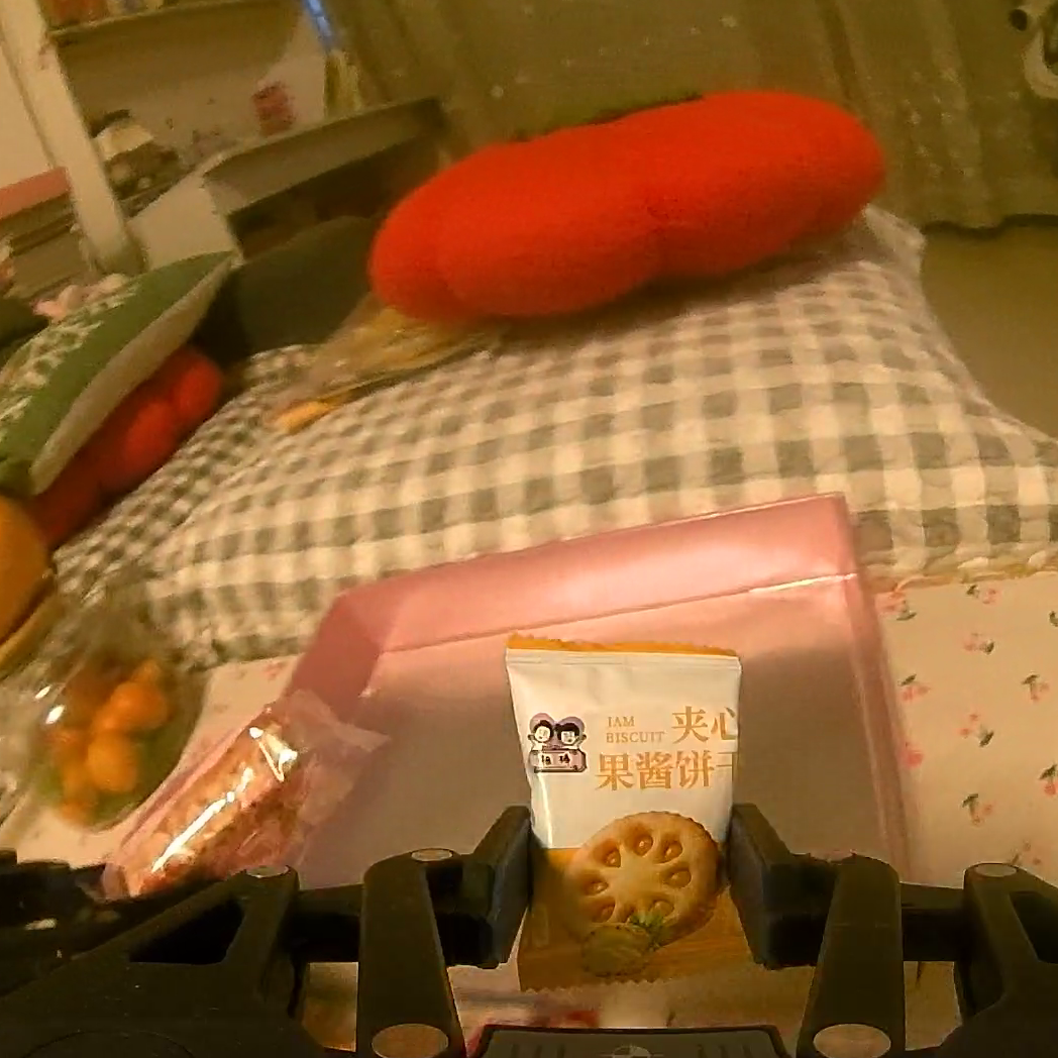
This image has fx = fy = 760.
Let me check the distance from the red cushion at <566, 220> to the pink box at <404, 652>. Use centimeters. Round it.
That's roughly 25 centimeters.
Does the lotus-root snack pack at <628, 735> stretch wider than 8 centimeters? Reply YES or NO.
NO
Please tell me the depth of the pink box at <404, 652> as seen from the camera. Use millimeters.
It's roughly 384 millimeters from the lens.
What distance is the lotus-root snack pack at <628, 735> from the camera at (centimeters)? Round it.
12 centimeters.
